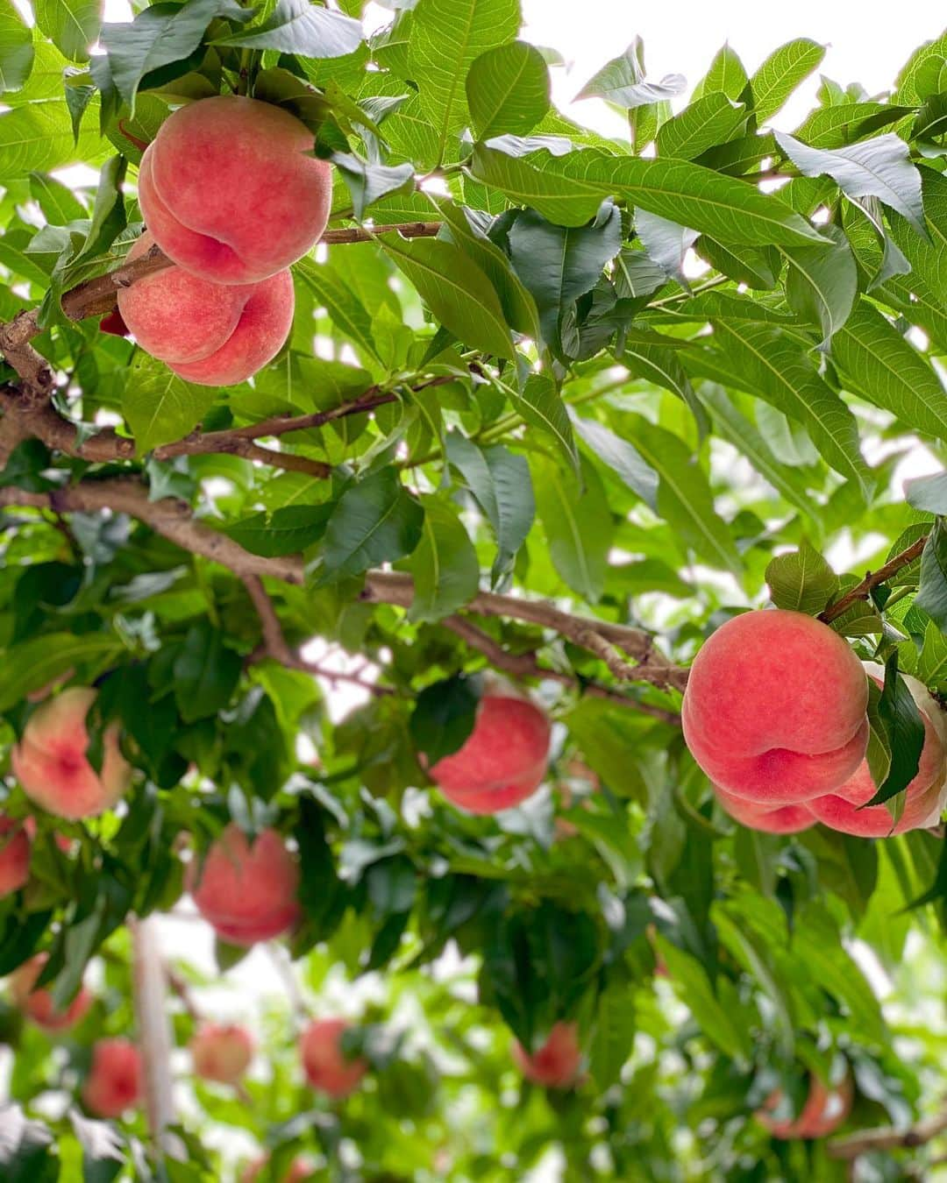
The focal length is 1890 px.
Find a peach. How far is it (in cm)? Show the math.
Location: (233, 189)
Endpoints: (145, 152), (323, 230)
Size in pixels = √((323 - 145)² + (230 - 152)²) = 194 px
Real size ≈ 7.5 cm
Distance from the camera = focal length × real size / size in pixels = 1890 × 7.5 / 194 = 73.1 cm
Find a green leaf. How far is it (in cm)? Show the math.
Location: (641, 191)
Endpoints: (470, 166), (818, 233)
Size in pixels = √((818 - 470)² + (233 - 166)²) = 354 px
Real size ≈ 13.8 cm
Distance from the camera = focal length × real size / size in pixels = 1890 × 13.8 / 354 = 73.7 cm
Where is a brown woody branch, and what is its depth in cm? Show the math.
Location: (872, 581)
Endpoints: (822, 620), (926, 540)
Size in pixels = √((926 - 822)² + (620 - 540)²) = 131 px
Real size ≈ 5.8 cm
Distance from the camera = focal length × real size / size in pixels = 1890 × 5.8 / 131 = 83.7 cm
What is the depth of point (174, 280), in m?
0.789
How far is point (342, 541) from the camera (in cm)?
91.1
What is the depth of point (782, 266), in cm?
79.2
